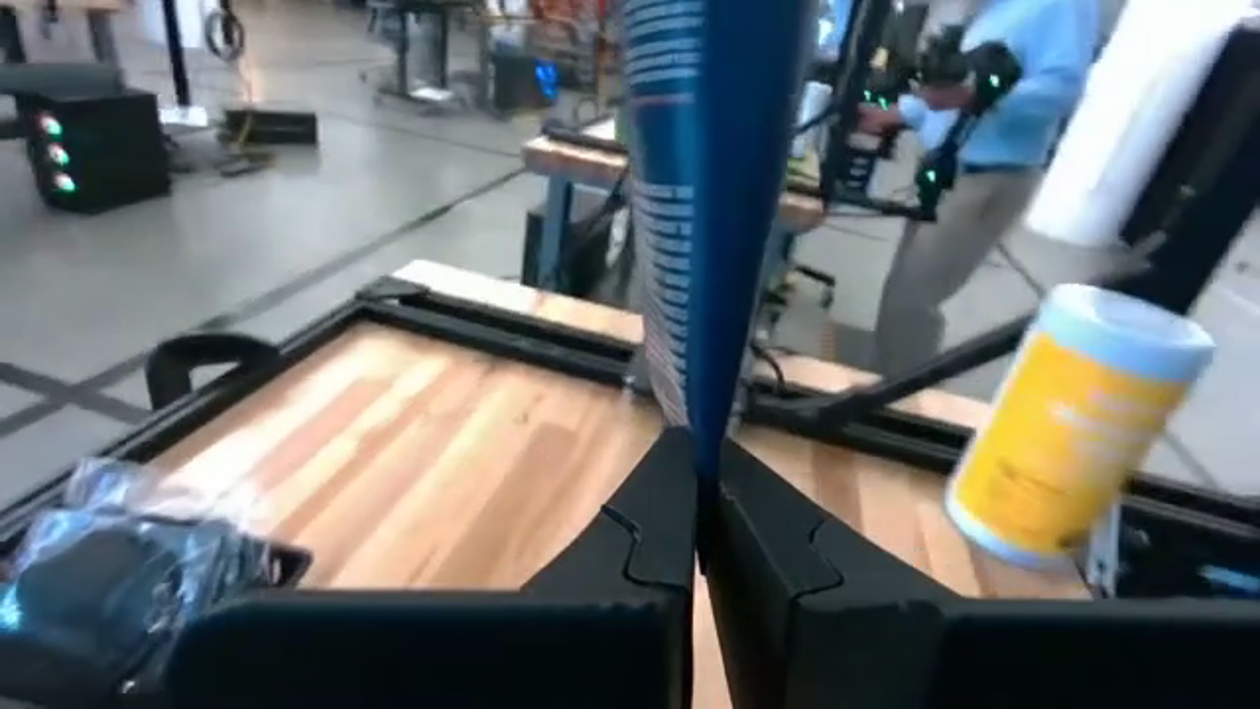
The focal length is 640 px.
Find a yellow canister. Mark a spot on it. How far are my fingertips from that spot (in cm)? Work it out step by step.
Where the fingertips would meet: pixel (693, 471), depth ~ 11.0 cm
Yellow canister: pixel (1113, 357), depth ~ 45.4 cm
Forward = object depth - fingertip depth = 45.4 - 11.0 = 34.4 cm
Right of the fingertips ~ 33.5 cm
Down from the fingertips ~ -2.1 cm
Distance = sqrt(forward**2 + right**2 + down**2) = sqrt(34.4**2 + 33.5**2 + (-2.1)**2) = 48.1 cm
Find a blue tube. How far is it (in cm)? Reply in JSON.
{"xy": [719, 52], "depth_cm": 8.1}
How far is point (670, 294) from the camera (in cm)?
9.7
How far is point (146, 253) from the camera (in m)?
2.839
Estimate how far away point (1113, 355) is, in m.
0.454
